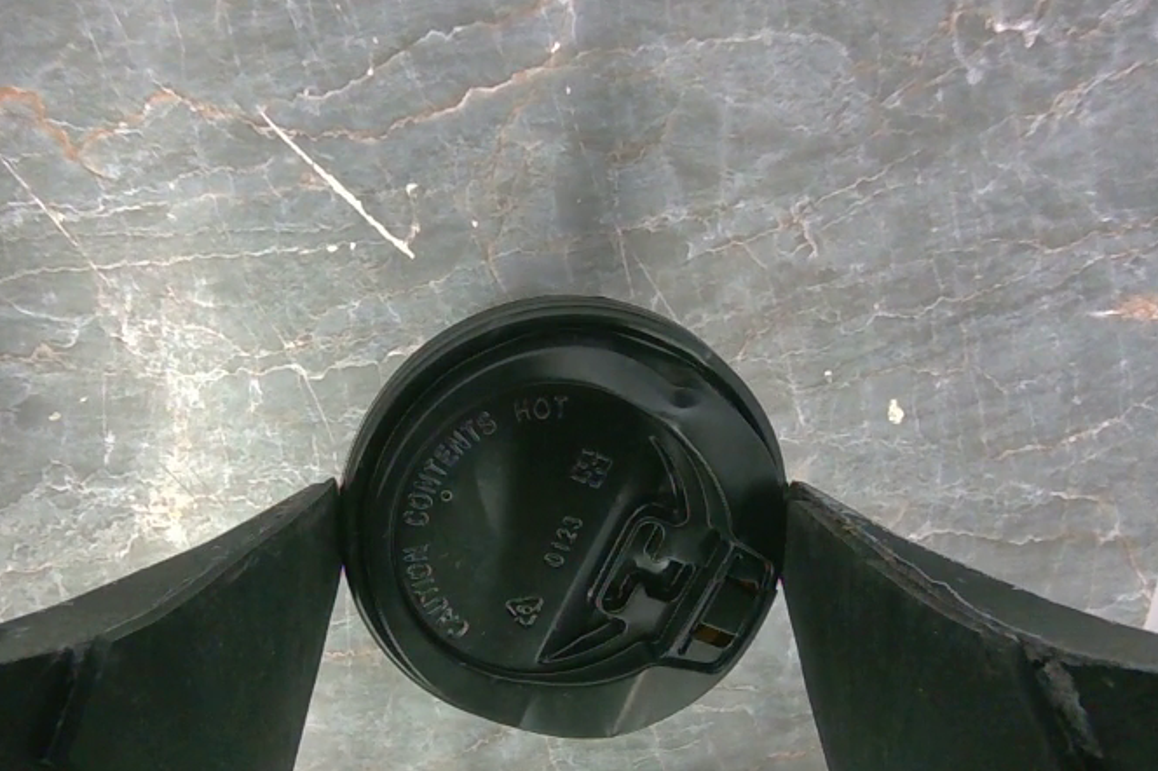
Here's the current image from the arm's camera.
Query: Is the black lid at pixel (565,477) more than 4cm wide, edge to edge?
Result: Yep.
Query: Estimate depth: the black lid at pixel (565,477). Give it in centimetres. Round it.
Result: The camera is separated from the black lid at pixel (565,477) by 14cm.
